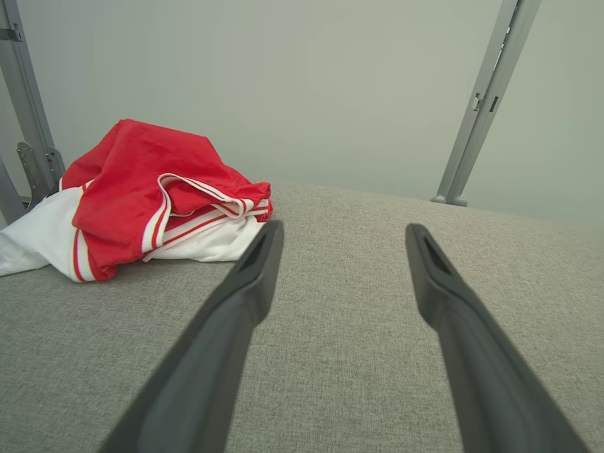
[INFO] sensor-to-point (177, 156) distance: 36.5 centimetres
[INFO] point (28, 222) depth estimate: 27.8 centimetres
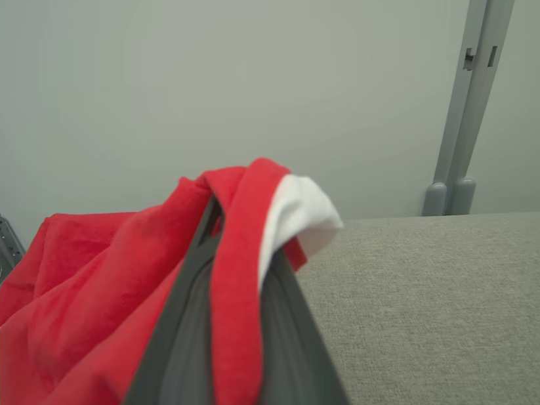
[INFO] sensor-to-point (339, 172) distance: 61.4 centimetres
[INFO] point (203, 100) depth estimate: 48.1 centimetres
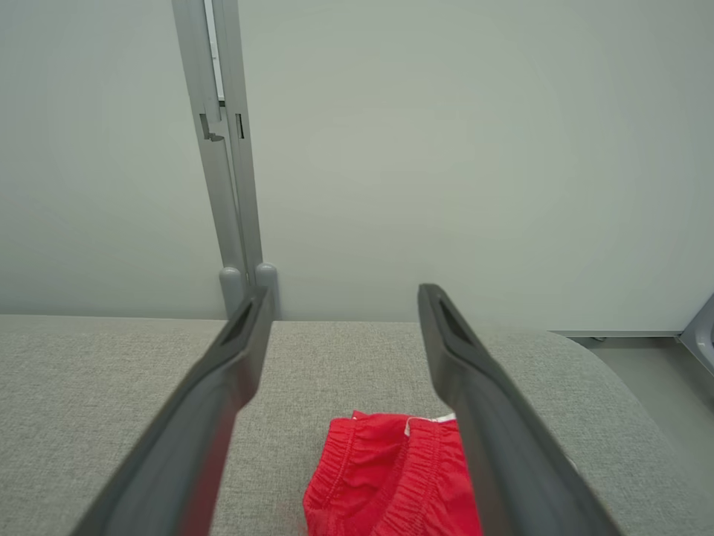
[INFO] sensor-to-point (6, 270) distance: 56.4 centimetres
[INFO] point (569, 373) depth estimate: 36.2 centimetres
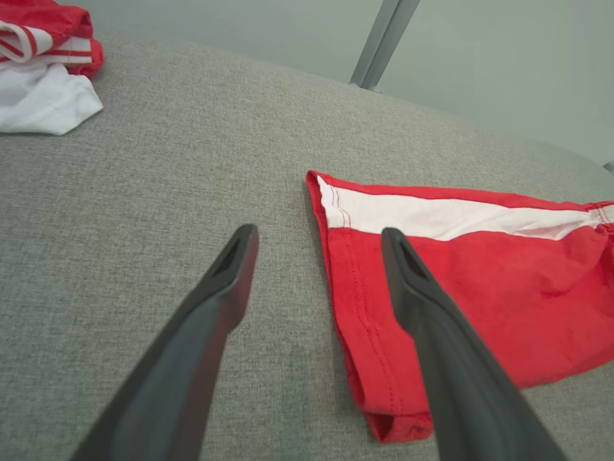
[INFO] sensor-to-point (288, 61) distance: 59.3 centimetres
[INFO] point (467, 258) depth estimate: 21.8 centimetres
